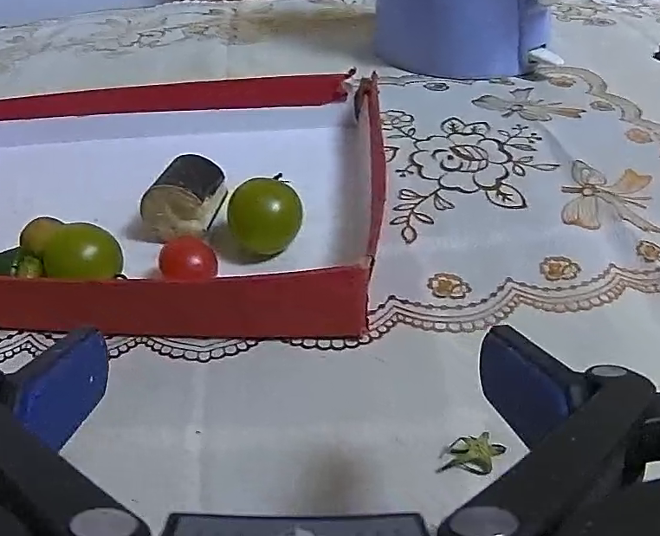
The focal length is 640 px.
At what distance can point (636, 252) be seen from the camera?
0.282m

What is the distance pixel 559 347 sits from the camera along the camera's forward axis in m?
0.238

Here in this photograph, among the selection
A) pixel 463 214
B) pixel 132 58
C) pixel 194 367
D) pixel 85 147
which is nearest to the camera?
pixel 194 367

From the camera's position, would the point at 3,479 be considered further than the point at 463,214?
No

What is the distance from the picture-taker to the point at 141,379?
23.6cm

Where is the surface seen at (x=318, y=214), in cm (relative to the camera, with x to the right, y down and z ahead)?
(-0.6, -2.6, 32.0)

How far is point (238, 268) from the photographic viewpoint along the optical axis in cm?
28.7

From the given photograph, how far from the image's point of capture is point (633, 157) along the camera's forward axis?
0.352 metres

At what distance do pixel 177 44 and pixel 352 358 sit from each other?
1.384ft

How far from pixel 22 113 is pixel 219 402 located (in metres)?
0.272

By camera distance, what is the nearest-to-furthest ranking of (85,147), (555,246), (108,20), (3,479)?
(3,479) < (555,246) < (85,147) < (108,20)

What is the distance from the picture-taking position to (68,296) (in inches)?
9.35

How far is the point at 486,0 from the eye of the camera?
1.398ft

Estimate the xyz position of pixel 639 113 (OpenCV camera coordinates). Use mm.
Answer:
(215, -99, 402)

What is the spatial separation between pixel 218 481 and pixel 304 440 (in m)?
0.032

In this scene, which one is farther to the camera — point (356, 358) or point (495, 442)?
point (356, 358)

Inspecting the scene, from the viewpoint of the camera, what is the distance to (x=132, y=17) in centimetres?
65.1

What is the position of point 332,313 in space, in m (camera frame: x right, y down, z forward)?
(0.001, 0.017, 0.242)

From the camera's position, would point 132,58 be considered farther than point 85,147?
Yes

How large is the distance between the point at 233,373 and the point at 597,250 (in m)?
0.172

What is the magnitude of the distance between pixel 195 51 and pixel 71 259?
337 millimetres

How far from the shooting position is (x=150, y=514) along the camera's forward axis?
0.188 m

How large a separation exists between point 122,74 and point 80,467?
15.40 inches
